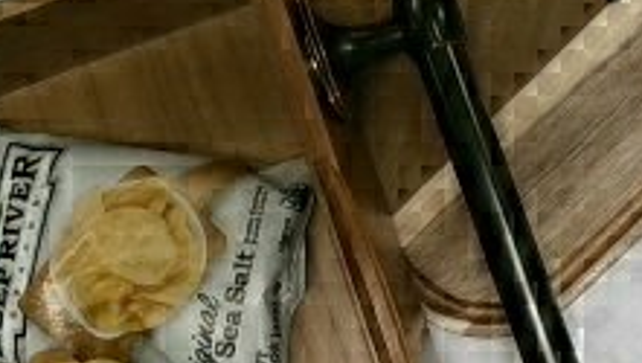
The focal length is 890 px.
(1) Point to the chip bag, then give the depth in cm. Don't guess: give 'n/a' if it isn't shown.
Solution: 106,280, 40 cm
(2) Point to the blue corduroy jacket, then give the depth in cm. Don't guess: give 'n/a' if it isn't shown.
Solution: n/a
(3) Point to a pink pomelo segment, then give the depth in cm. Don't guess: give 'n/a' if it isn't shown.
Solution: n/a
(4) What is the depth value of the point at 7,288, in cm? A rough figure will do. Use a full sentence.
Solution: The camera sees the point at 7,288 at a depth of 42 cm.
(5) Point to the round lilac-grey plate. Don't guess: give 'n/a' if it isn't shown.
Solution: n/a
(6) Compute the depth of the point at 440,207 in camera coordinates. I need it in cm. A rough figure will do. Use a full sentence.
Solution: From where the picture was taken, the point at 440,207 is about 43 cm away.
